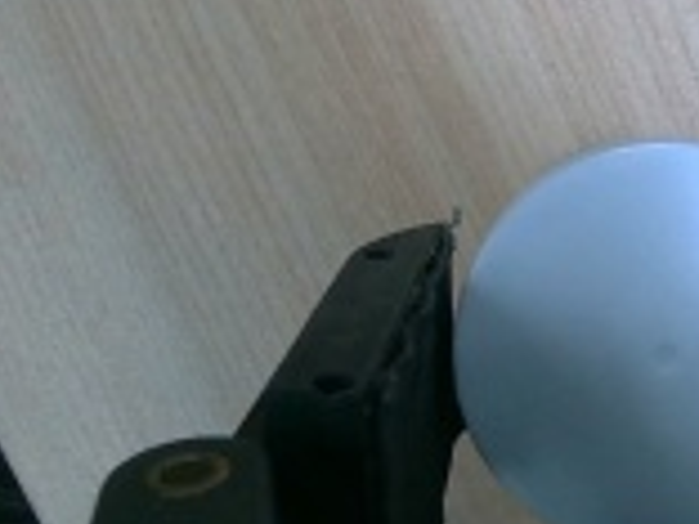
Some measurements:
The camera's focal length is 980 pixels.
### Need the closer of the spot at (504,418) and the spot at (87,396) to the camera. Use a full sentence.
Depth-wise, of the spot at (504,418) and the spot at (87,396), the nearer is the spot at (504,418).

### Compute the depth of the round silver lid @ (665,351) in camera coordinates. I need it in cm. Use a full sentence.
The range from the camera to the round silver lid @ (665,351) is 8.0 cm.

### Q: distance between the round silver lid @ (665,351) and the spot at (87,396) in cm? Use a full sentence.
The segment joining the round silver lid @ (665,351) and the spot at (87,396) has a length of 10.3 cm.

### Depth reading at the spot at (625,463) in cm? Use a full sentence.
From the lens, the spot at (625,463) is about 8.2 cm away.

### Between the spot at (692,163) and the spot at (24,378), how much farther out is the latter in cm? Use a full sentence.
Relative to the spot at (692,163), the spot at (24,378) is further back by 8.1 cm.

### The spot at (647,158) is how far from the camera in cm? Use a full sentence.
The spot at (647,158) lies at roughly 8.2 cm from the camera.

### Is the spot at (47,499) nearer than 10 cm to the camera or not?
No.

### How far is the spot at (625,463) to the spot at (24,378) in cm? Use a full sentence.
The spot at (24,378) lies at a distance from the spot at (625,463) of about 10.6 cm.

